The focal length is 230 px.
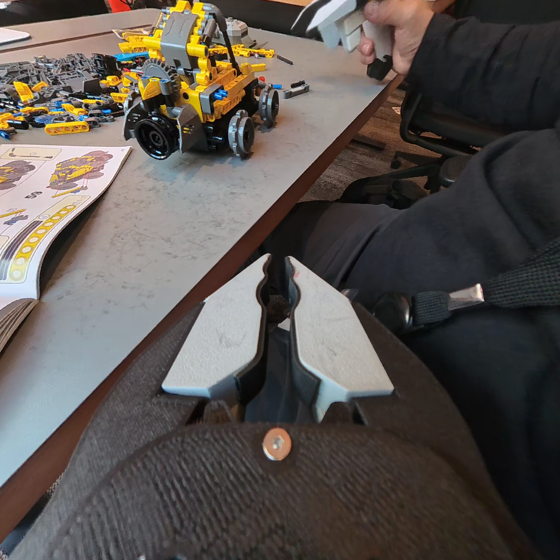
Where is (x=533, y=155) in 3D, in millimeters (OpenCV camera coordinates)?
(163, -80, 152)

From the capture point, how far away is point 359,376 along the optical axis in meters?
0.07

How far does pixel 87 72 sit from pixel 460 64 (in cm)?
51.1

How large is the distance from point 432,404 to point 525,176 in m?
0.17

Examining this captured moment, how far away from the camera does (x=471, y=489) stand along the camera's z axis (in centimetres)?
4.7

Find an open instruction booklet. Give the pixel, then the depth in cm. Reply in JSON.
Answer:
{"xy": [45, 197], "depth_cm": 18.7}

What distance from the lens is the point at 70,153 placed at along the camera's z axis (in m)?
0.23

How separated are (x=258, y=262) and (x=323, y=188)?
1353 mm

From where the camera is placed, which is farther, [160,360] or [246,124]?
[246,124]

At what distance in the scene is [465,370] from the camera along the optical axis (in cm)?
11.9

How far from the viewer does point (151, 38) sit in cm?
19.5

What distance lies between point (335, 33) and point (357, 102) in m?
0.11

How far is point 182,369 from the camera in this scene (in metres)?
0.07

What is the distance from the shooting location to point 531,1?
651 millimetres

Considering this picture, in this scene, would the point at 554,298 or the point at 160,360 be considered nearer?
the point at 160,360

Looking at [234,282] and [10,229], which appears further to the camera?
[10,229]

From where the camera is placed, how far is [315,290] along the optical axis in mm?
102

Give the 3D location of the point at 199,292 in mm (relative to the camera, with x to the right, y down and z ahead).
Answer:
(-55, 9, 160)
